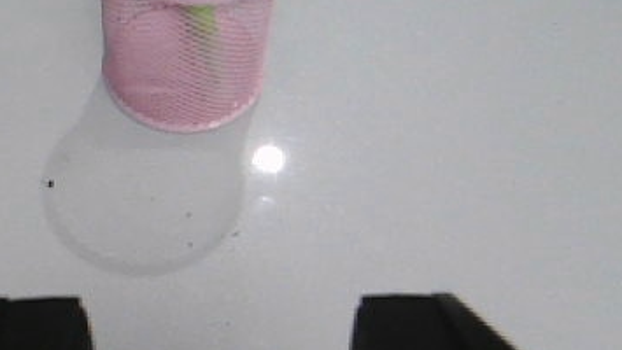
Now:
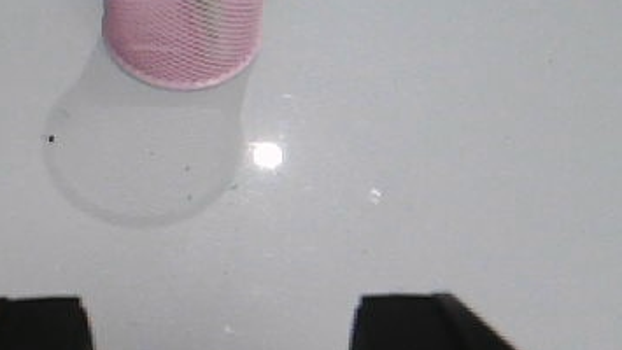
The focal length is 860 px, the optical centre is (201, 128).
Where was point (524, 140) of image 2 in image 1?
[531, 185]
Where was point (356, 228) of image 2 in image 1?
[360, 277]
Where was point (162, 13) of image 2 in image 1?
[163, 58]
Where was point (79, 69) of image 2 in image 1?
[79, 109]
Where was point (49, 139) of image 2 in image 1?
[48, 183]
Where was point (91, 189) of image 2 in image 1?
[91, 236]
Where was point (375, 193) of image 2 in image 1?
[379, 240]
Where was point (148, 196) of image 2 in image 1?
[148, 244]
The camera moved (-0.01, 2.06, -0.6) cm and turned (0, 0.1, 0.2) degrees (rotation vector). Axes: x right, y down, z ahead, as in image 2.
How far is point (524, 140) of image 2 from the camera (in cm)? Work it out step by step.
Match in image 1: (531, 185)
Lens distortion: small
With the camera's turn undone = (531, 185) rotated by (0, -0.1, -0.2) degrees = (529, 184)
Disparity in y = 184 − 140 = 44 px
Pixels from centre = 184 − 128 = 56 px
Depth = (focal length × move down − pixels from centre × move ahead) ÷ disparity = (860 × 2.06 − 56 × (-0.6)) ÷ 44 = (1771.6 − (-33.6)) ÷ 44 = 1805.2 ÷ 44 = 41.0 cm
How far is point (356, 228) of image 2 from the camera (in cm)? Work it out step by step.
Match in image 1: (360, 277)
Lens distortion: small
With the camera's turn undone = (360, 277) rotated by (0, -0.1, -0.2) degrees = (359, 276)
Disparity in y = 276 − 228 = 48 px
Pixels from centre = 276 − 128 = 148 px
Depth = (focal length × move down − pixels from centre × move ahead) ÷ disparity = (860 × 2.06 − 148 × (-0.6)) ÷ 48 = (1771.6 − (-88.8)) ÷ 48 = 1860.4 ÷ 48 = 38.8 cm
